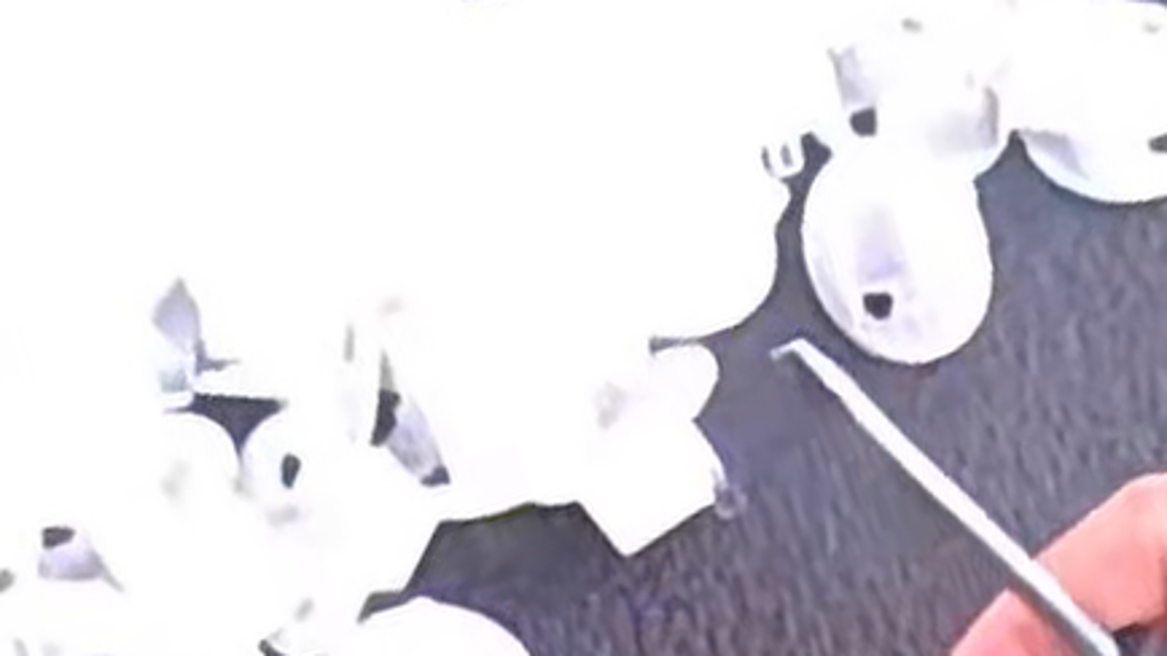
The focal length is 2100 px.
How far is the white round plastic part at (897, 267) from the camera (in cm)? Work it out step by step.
Edges: (897, 144), (897, 365)
Physical size ~ 3.4 cm
Size in pixels = 365 - 144 = 221 px
Distance = focal length * physical size / size in pixels = 2100 * 3.4 / 221 = 32.3 cm
